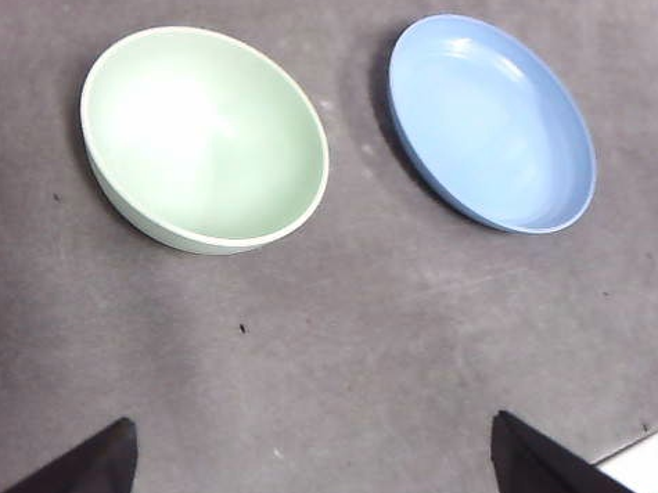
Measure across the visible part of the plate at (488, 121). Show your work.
Real size ~ 20.0 cm
Edges: (399, 37), (579, 217)
Apparent size = sqrt((579 - 399)**2 + (217 - 37)**2) = 255 px
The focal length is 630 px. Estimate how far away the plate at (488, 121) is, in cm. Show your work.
Depth = focal length * real size / apparent size = 630 * 20.0 / 255 = 49.4 cm
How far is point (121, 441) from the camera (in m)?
0.113
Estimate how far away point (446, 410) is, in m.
0.407
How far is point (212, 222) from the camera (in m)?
0.366
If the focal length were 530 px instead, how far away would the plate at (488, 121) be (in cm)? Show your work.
Depth = focal length * real size / apparent size = 530 * 20.0 / 255 = 41.6 cm
